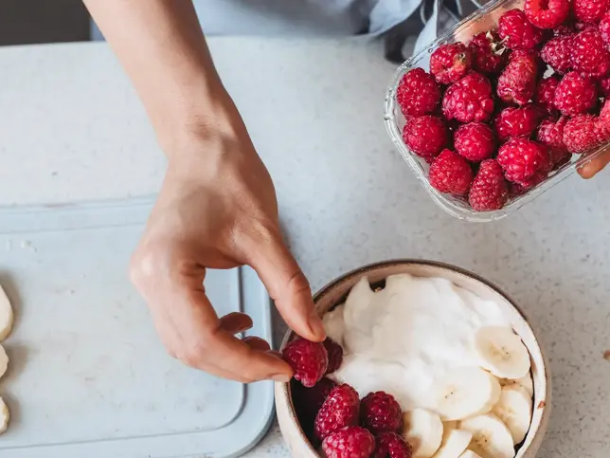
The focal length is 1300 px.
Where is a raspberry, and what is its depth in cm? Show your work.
Pixel: (337, 411)
Endpoints: (316, 437), (354, 389)
Size in pixels = √((354 − 316)² + (437 − 389)²) = 61 px
True size ≈ 2.8 cm
Distance from the camera = focal length × true size / size in pixels = 1300 × 2.8 / 61 = 59.7 cm
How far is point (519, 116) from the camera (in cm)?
62.3
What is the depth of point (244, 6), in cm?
73.9
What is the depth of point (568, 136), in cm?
61.4
